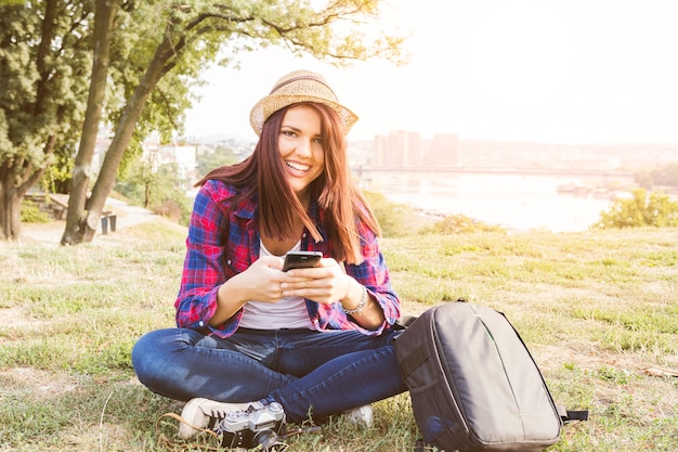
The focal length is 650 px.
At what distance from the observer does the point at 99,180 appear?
44.9 feet

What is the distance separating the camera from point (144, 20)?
41.3 feet

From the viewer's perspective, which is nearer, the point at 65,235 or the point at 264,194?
the point at 264,194

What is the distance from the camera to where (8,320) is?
4.61 metres

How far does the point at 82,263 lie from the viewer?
6.56m

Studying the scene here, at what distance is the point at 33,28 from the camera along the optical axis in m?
14.7

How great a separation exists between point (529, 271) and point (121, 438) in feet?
17.9

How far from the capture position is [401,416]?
9.67 feet

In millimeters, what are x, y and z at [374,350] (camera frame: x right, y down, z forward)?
(154, 544, 2848)

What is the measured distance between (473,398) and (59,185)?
27056 mm

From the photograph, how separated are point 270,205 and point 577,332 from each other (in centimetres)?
288

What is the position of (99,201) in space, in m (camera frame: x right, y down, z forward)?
(-5.06, -0.53, 13.75)

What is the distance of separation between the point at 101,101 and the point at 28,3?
12.9 ft

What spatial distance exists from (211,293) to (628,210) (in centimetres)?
2124

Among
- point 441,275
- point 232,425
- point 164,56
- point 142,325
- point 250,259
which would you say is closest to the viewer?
point 232,425

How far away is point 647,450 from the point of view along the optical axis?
275 cm

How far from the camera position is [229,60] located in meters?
15.4

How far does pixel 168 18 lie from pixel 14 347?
9.83 metres

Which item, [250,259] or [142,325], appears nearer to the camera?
[250,259]

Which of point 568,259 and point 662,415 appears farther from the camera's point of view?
point 568,259

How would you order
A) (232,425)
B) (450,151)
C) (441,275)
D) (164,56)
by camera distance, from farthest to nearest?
(450,151), (164,56), (441,275), (232,425)

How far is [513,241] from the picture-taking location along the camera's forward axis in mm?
9117

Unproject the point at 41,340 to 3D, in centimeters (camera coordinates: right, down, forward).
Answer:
(-182, 70, 398)
